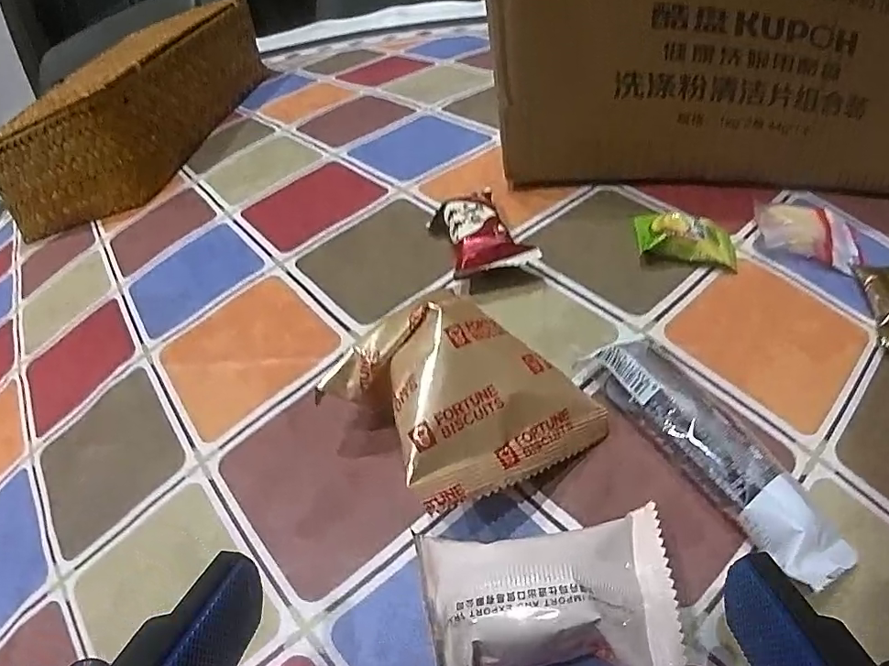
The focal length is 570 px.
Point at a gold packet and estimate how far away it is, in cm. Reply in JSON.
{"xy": [487, 412], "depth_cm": 15.0}
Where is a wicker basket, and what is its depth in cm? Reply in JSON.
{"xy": [110, 135], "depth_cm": 27.4}
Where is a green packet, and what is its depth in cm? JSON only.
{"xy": [664, 234], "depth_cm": 21.5}
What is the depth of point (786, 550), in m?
0.132
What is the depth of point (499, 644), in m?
0.113
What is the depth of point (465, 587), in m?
0.121
